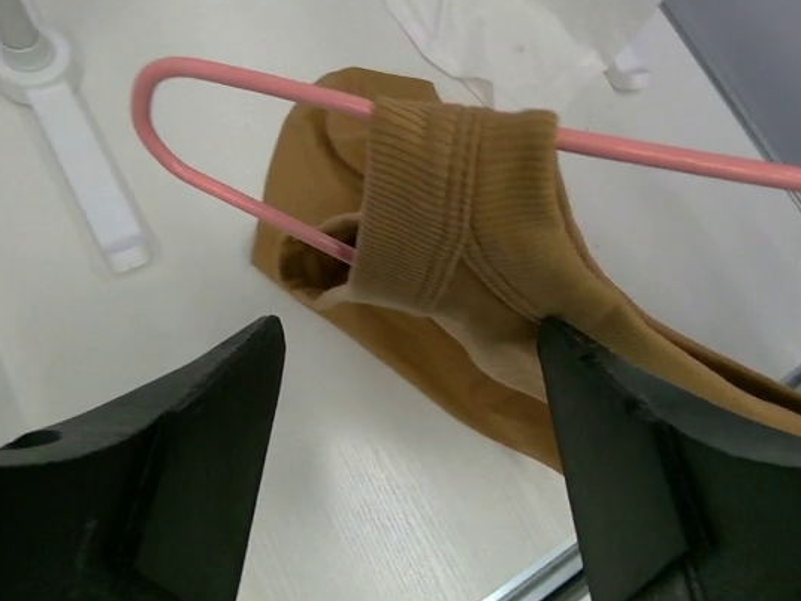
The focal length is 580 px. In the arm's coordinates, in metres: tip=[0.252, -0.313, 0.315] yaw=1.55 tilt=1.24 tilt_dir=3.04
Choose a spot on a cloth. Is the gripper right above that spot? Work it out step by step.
Cloth: at (446, 196)
Going straight down, the gripper lands at: (319, 432)
Error right in the picture ~ -0.002 m
Error up in the picture ~ 0.022 m
Picture right, in the arm's axes = (cos(yaw), sin(yaw)) = (cos(1.55), sin(1.55)) = (0.021, 1.000)
Picture up, in the arm's axes = (-sin(yaw), cos(yaw)) = (-1.000, 0.021)
Move = error right * picture right + error up * picture up = -0.002 * (0.021, 1.000) + 0.022 * (-1.000, 0.021) = (-0.022, -0.002) m
New position = tip + move = (0.252, -0.313) + (-0.022, -0.002) = (0.230, -0.315) m
Distance to move = sqrt((-0.022)**2 + (-0.002)**2) = 0.022 m
Lined up (within 0.02 m)? 0.022 >= 0.02, so no
